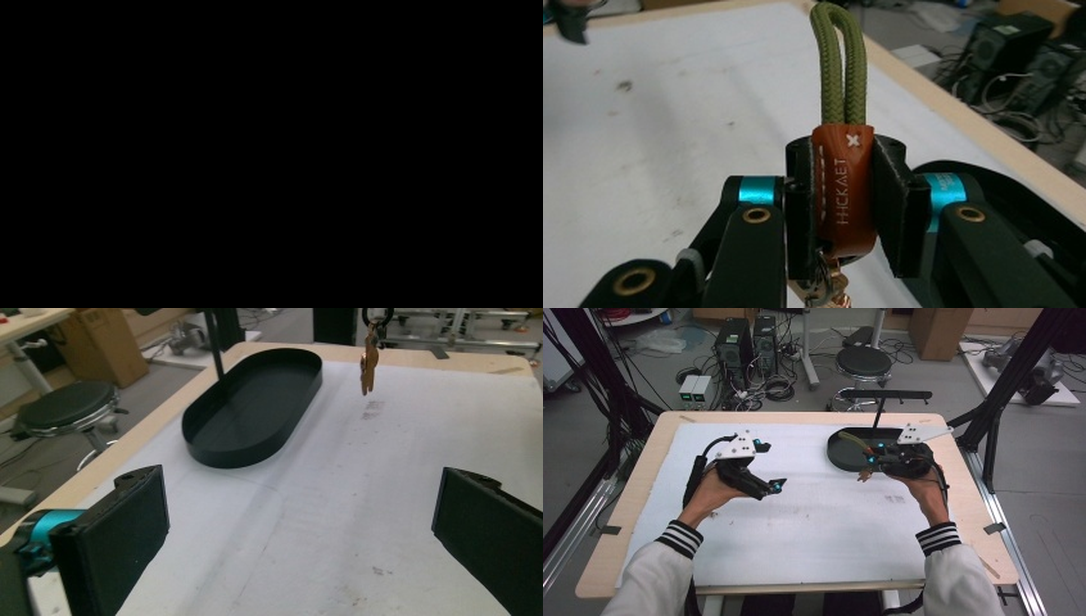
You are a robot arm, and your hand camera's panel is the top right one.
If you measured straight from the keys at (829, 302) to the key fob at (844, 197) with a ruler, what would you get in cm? 3.6 cm
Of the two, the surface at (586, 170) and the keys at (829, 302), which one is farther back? the surface at (586, 170)
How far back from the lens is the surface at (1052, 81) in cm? 147.7 cm
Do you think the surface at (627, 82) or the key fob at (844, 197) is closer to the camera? the key fob at (844, 197)
